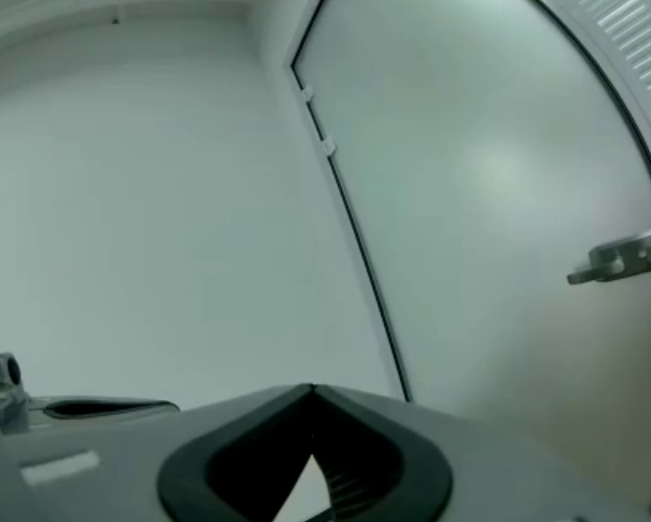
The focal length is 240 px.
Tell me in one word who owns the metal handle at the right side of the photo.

Unknown

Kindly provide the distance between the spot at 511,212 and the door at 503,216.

0.02 meters

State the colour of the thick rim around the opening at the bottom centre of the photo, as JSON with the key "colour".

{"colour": "black"}

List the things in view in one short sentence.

There is a pale wall, a large smooth panel with dark edging, a metal handle, and grey and black gripper parts.

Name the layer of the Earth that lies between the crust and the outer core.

The mantle

